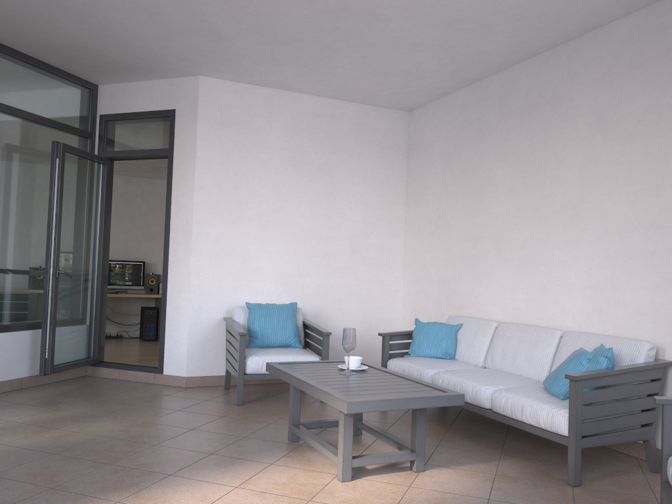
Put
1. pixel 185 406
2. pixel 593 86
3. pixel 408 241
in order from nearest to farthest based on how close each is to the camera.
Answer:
pixel 593 86 → pixel 185 406 → pixel 408 241

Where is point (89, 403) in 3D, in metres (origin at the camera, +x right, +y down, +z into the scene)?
(-1.95, 1.20, 4.61)

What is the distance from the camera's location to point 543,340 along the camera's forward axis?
414cm

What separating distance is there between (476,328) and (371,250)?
5.57ft

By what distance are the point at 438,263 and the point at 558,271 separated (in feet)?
5.10

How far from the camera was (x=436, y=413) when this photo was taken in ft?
15.4

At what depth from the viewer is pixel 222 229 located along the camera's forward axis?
18.1 ft

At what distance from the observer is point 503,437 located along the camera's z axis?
4.05 metres

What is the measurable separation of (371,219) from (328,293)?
925 millimetres

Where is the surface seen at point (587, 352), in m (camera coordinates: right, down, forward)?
(1.49, 0.59, 3.44)

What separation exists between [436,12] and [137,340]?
24.2 ft

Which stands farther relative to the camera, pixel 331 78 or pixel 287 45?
pixel 331 78

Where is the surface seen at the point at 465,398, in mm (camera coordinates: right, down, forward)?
(886, 1002, 3976)

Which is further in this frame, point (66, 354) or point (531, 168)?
point (66, 354)

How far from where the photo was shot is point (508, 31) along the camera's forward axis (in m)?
4.23

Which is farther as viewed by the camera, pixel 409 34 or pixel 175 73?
pixel 175 73

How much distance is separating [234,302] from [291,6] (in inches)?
108

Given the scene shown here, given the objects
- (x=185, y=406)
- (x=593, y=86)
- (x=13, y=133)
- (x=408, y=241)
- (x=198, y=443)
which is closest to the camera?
(x=198, y=443)

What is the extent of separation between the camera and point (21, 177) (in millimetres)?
5057

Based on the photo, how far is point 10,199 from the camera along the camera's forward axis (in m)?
4.96

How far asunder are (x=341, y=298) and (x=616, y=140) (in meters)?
3.04

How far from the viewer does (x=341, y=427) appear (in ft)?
10.1

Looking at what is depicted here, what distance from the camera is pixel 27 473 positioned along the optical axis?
3.03m
